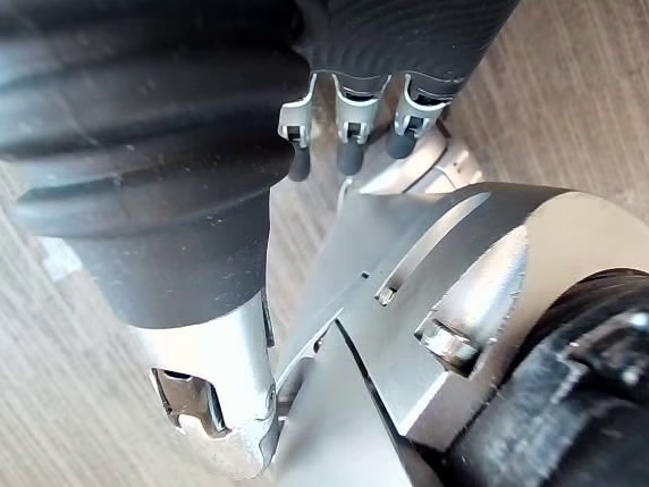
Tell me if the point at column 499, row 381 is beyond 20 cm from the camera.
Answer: no
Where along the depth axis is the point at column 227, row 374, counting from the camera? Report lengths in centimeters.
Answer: 7.3 cm
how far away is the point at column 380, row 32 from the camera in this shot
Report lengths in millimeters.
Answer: 82 mm
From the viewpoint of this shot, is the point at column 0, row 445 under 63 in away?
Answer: yes
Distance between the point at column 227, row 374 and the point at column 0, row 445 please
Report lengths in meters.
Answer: 0.971 m
